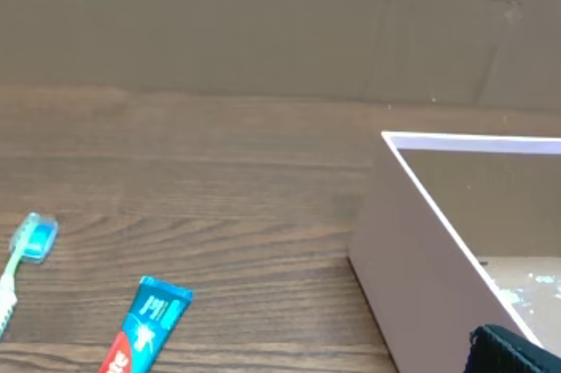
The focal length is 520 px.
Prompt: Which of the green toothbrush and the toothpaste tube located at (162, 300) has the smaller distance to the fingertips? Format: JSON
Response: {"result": "toothpaste tube"}

